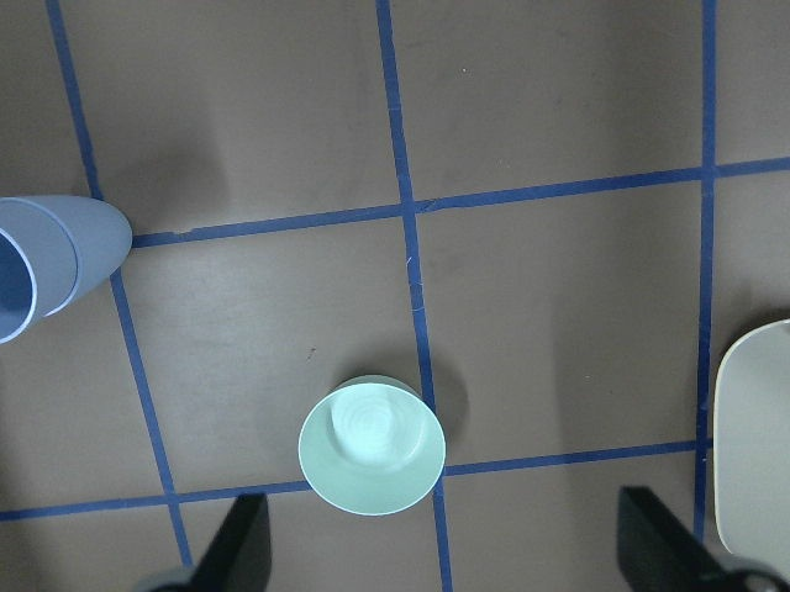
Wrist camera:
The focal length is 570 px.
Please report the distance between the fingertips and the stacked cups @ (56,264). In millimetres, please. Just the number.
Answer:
298
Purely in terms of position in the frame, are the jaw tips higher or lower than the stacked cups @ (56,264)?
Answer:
lower
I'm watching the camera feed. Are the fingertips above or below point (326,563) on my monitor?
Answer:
above
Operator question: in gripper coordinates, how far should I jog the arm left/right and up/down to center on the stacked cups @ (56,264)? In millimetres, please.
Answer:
left by 219, up by 56
